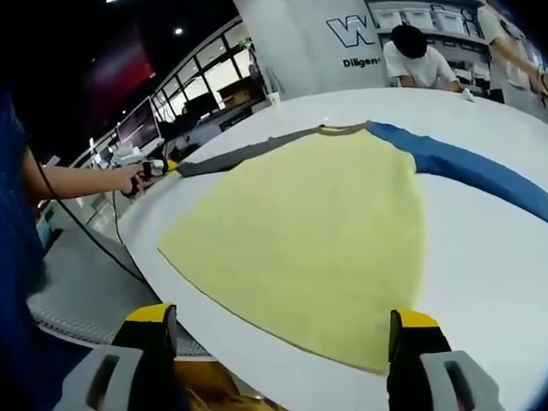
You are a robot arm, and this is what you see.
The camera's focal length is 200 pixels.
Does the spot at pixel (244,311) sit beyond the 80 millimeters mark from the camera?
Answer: yes
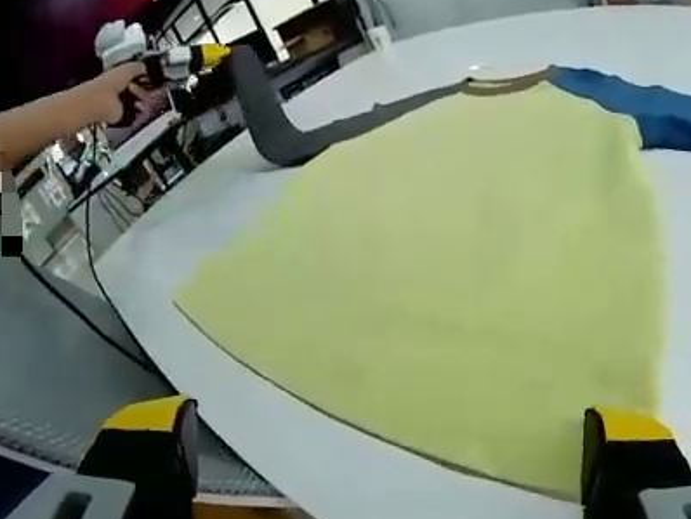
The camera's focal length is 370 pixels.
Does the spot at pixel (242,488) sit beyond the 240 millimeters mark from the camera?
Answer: no
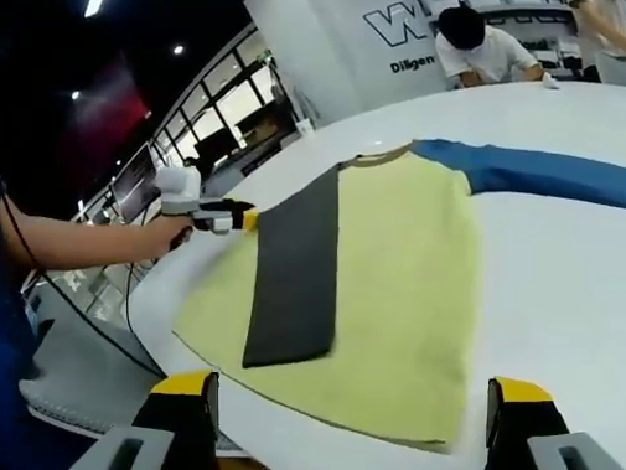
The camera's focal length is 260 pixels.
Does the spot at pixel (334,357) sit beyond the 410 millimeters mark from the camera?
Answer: no
